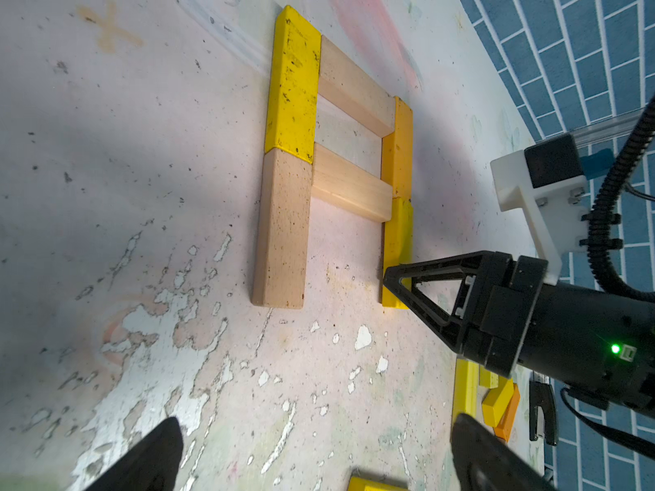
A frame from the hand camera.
Prompt: Tell me the distance from the viewpoint to the top tan plank @ 353,88. In cm, please. Tell me briefly.
Response: That's 21.4cm.

Prompt: Which way and how far, horizontally and vertically, to line the fingers up with the top tan plank @ 353,88 in cm? Tell me briefly.
Response: 2.9cm to the right and 10.4cm up.

